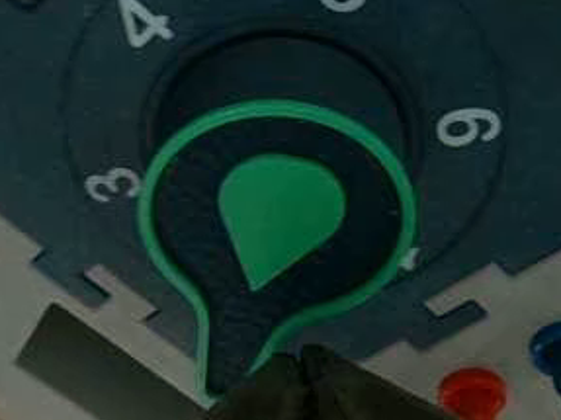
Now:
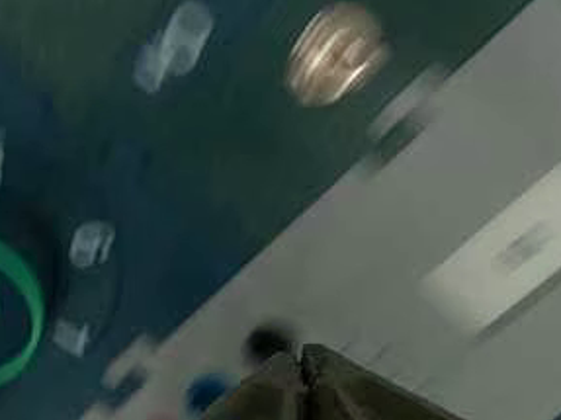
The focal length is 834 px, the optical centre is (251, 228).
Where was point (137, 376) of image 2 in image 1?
[477, 307]
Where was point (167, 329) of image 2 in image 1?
[539, 253]
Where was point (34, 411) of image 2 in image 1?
[315, 336]
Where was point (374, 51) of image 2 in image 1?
out of view
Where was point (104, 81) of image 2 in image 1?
out of view
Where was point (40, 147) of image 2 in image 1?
out of view
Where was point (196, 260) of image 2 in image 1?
out of view
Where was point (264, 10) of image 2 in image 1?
out of view
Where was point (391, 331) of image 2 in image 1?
out of view
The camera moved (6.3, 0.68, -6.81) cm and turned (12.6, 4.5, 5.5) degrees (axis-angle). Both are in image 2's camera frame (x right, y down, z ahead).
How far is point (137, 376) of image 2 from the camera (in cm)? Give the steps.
In image 1: (477, 307)
Lens distortion: small
Corrected for the turn = (477, 307) rotated by (-12.6, -4.5, -5.5) degrees = (432, 476)
Parallax in x = 432 - 137 = 295 px
Pixels from centre = 432 - 251 = 181 px
Depth = (focal length * move right - pixels from centre * move ahead) / parallax = (834 * 6.3 - 181 * (-6.81)) / 295 = (5254.2 - (-1232.61)) / 295 = 6486.81 / 295 = 22.0 cm
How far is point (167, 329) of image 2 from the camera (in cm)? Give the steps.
In image 1: (539, 253)
Lens distortion: small
Corrected for the turn = (539, 253) rotated by (-12.6, -4.5, -5.5) degrees = (484, 413)
Parallax in x = 484 - 167 = 317 px
Pixels from centre = 484 - 251 = 233 px
Depth = (focal length * move right - pixels from centre * move ahead) / parallax = (834 * 6.3 - 233 * (-6.81)) / 317 = (5254.2 - (-1586.73)) / 317 = 6840.93 / 317 = 21.6 cm
